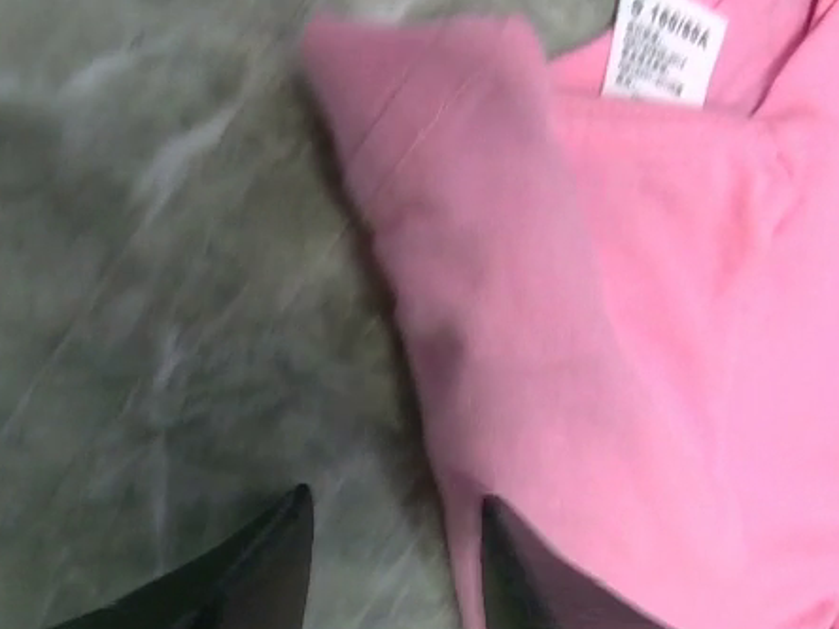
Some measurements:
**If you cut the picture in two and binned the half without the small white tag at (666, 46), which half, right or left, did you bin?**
Left

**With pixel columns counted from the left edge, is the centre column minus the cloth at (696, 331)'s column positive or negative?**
Negative

